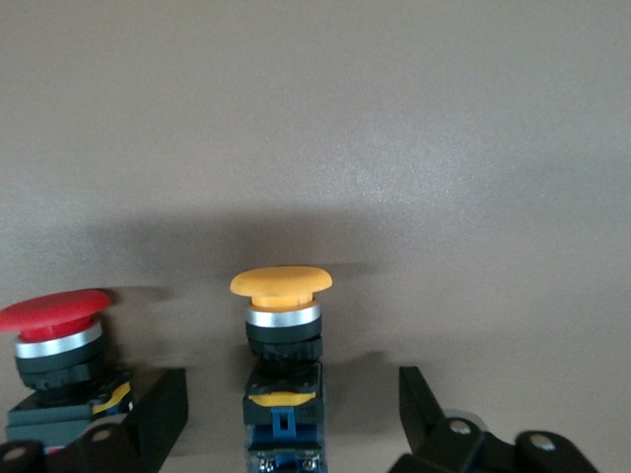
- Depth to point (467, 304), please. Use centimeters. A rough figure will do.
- About 17 cm.
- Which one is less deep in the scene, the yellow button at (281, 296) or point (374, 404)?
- The yellow button at (281, 296).
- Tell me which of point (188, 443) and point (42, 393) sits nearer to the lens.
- Point (42, 393).
